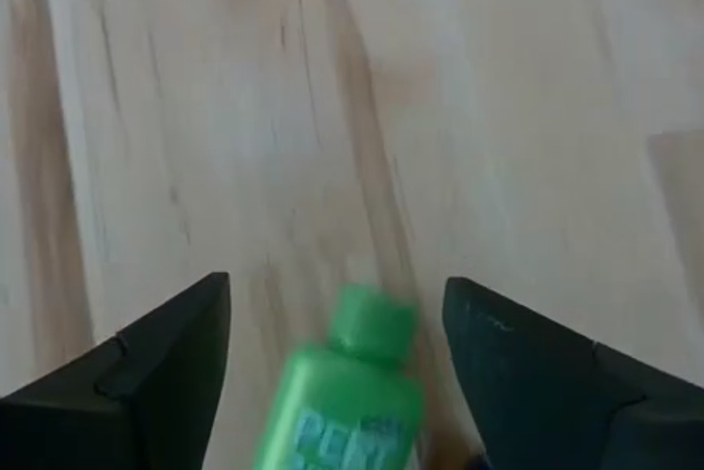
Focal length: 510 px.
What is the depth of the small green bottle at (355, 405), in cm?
13.2
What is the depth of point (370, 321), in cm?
13.4
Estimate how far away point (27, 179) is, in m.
0.159
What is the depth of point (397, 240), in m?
0.158
